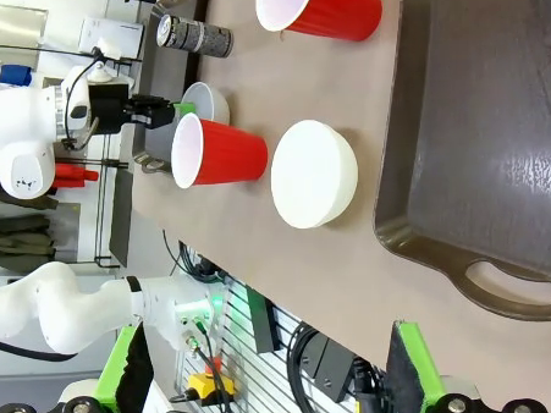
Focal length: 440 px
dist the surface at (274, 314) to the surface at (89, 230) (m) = 3.9
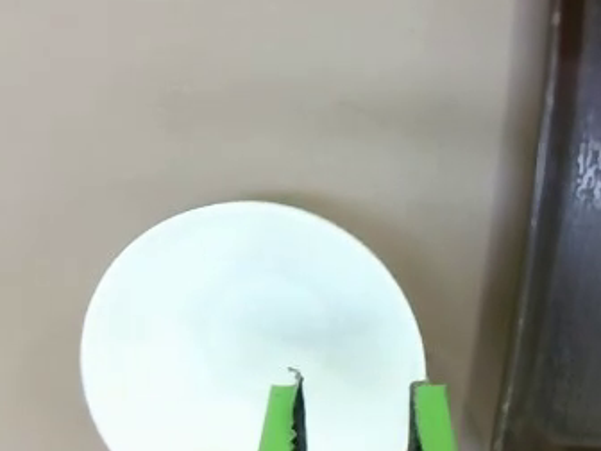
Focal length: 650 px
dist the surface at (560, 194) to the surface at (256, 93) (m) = 0.1
